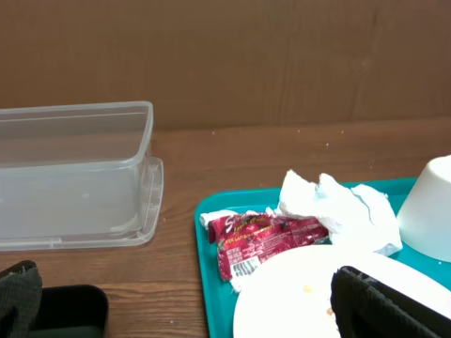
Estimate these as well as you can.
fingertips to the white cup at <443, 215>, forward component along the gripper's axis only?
Ignoring sideways offset, the white cup at <443, 215> is ahead of the fingertips along the gripper's axis by 16.4 centimetres.
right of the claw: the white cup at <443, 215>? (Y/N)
Y
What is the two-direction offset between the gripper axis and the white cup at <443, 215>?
In the gripper's frame, pointing the fingers straight at the white cup at <443, 215> calls for a shift of 23.8 centimetres right and 8.9 centimetres down.
